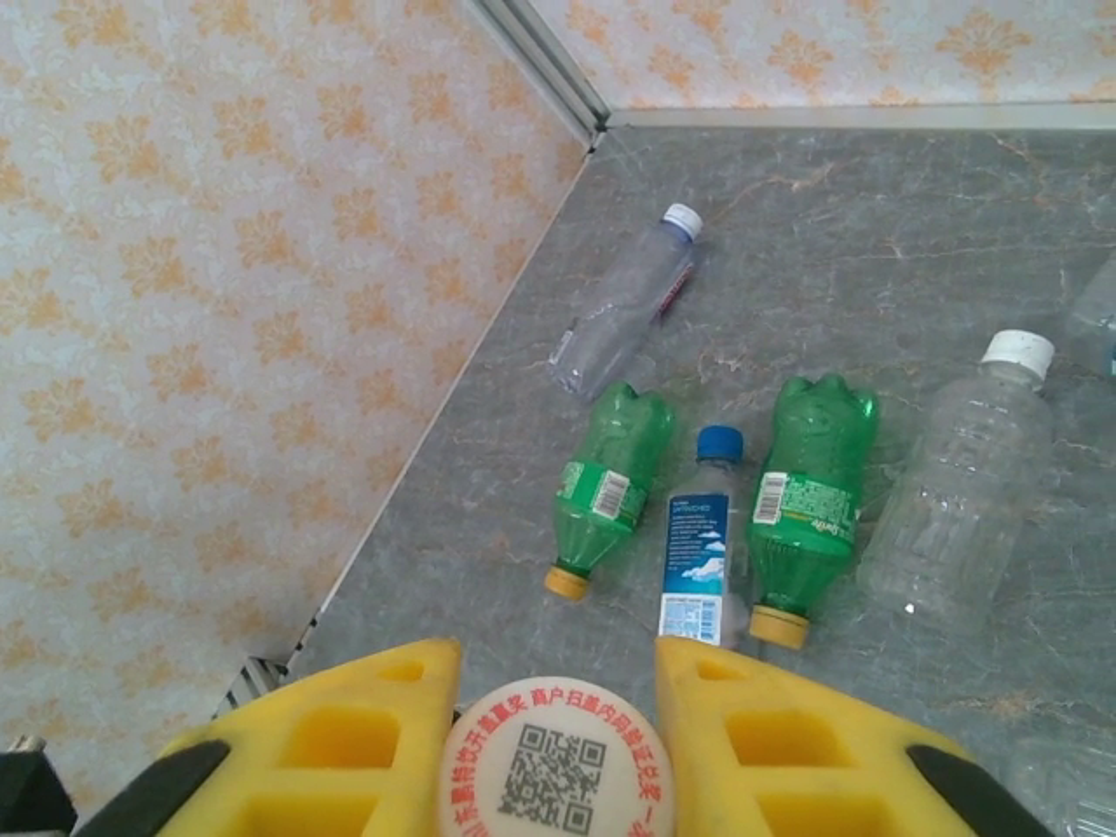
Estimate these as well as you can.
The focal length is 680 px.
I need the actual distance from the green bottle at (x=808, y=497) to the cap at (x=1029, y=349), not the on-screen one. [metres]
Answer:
0.139
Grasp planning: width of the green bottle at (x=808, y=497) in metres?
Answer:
0.055
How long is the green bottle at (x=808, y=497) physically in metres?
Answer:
0.160
